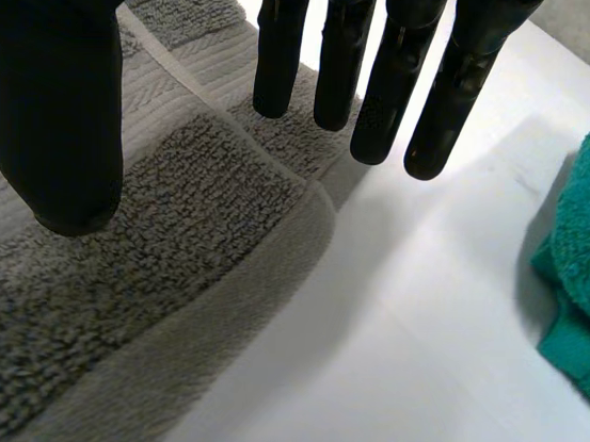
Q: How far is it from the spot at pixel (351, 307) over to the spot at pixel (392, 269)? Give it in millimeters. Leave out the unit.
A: 29
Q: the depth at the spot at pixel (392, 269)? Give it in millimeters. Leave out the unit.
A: 173
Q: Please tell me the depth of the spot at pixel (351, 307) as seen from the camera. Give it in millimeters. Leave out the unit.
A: 155
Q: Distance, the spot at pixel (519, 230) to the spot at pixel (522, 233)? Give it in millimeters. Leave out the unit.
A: 2
